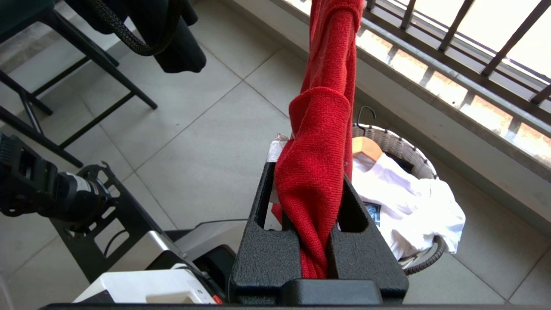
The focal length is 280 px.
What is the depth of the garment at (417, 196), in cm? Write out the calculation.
True size ≈ 15.7 cm
Opposite edges: (380, 219), (443, 181)
Size in pixels = √((443 - 380)² + (219 - 181)²) = 74 px
Distance from the camera = focal length · true size / size in pixels = 280 · 15.7 / 74 = 59.4 cm
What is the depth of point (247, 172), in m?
1.028
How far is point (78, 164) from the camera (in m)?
1.172
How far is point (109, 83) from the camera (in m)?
1.348
